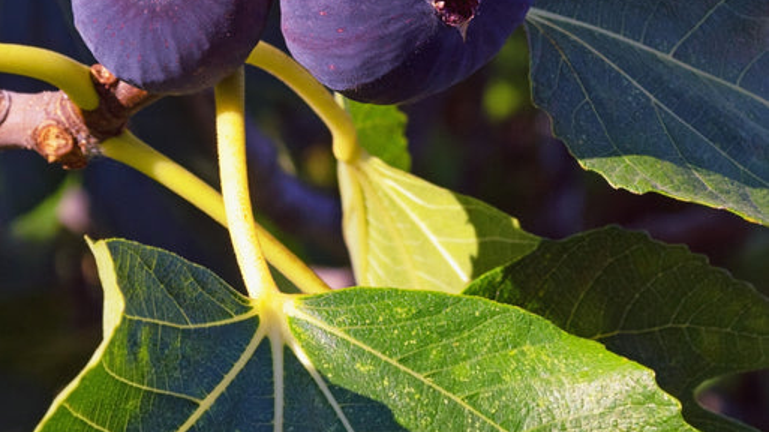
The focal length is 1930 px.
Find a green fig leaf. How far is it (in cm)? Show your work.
Pixel: (420, 230)
Opposite edges: (344, 206), (519, 257)
Apparent span = √((519 - 344)² + (257 - 206)²) = 182 px
Actual span ≈ 3.8 cm
Distance = focal length · actual span / apparent span = 1930 · 3.8 / 182 = 40.3 cm
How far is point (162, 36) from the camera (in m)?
0.319
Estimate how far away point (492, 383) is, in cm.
32.0
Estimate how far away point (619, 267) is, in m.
0.366
